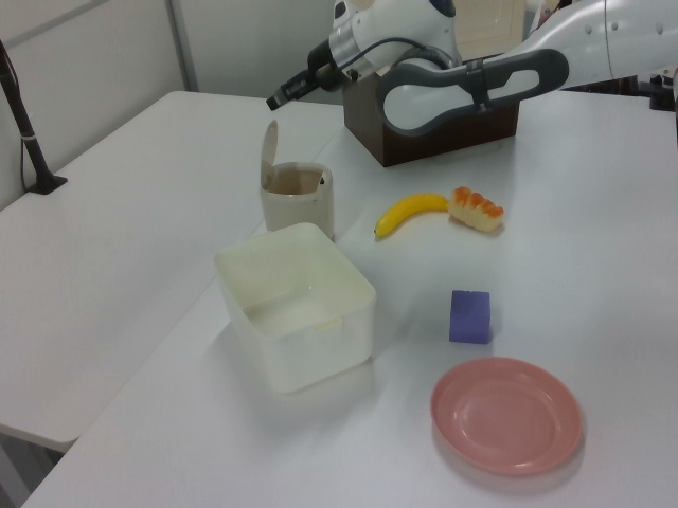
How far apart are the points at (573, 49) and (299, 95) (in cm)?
44.6
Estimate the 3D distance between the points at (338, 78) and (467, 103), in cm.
23.5
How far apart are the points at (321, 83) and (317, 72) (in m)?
0.018
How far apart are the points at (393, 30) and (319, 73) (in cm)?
15.0
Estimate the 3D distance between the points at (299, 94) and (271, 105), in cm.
6.2
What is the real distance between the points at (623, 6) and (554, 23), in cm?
8.2
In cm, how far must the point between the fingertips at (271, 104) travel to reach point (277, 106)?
1.7
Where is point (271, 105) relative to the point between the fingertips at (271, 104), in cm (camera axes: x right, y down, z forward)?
0.2, 0.6, -1.7
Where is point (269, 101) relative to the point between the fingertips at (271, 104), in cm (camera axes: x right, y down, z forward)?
-0.2, -0.1, -1.9
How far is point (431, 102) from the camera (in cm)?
88.2
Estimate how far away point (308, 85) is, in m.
1.037
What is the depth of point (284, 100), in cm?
106.1
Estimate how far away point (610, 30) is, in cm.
80.8
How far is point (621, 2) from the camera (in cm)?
80.7
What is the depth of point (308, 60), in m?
1.026
